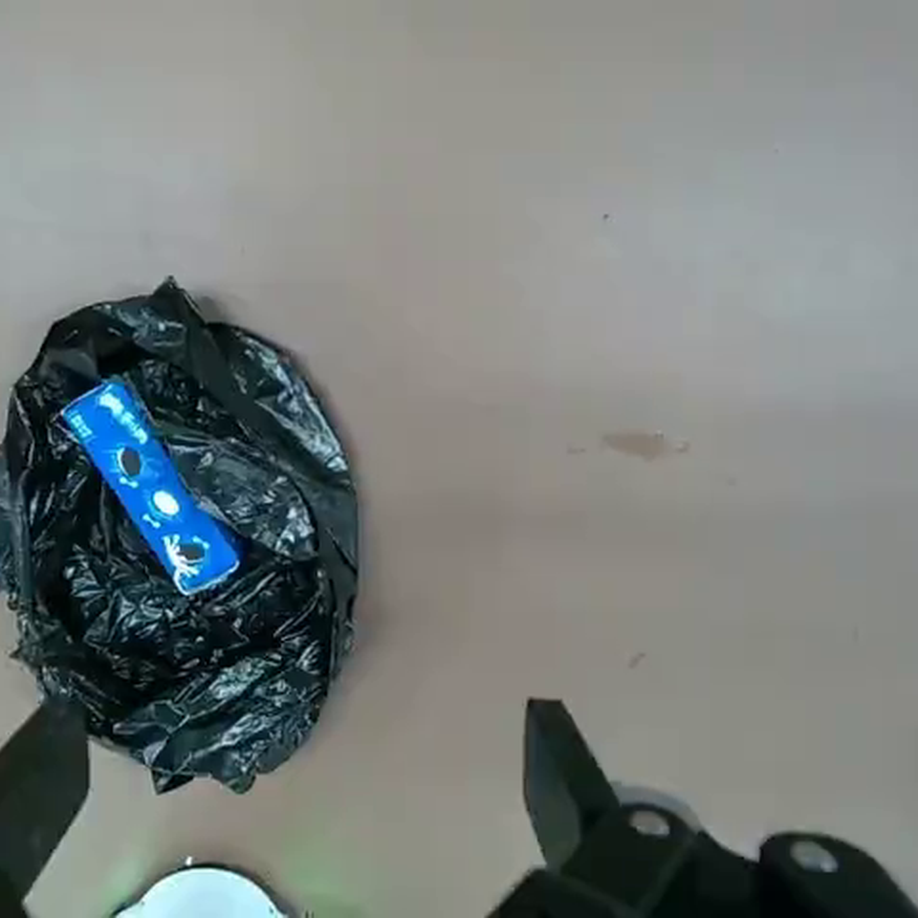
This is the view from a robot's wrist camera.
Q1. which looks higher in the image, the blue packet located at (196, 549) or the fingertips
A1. the blue packet located at (196, 549)

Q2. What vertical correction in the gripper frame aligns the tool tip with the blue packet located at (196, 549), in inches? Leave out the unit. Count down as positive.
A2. 2.7

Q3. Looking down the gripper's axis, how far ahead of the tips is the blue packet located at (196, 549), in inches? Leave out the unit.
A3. 16.7

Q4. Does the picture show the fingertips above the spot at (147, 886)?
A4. yes

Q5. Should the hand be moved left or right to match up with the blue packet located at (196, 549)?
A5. left

